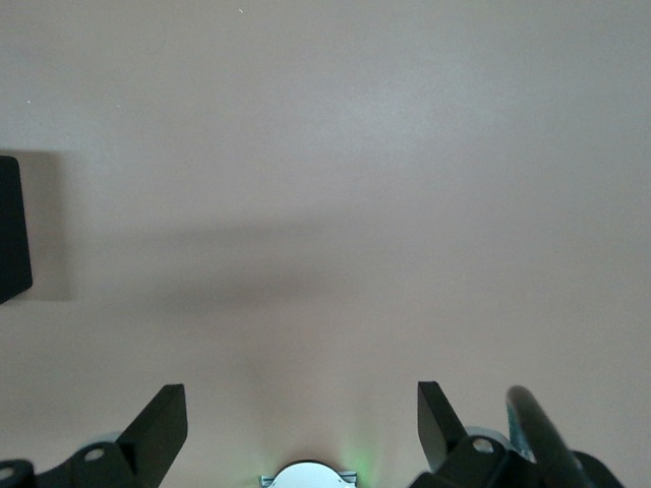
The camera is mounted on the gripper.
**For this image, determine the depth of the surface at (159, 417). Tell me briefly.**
The depth is 12.5 centimetres.

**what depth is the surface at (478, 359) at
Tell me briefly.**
Close to 69.7 centimetres.

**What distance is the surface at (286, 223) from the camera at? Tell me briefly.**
65.1 centimetres.

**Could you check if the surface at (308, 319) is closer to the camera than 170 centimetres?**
Yes

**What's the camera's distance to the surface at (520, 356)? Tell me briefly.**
It's roughly 69.5 centimetres from the lens.

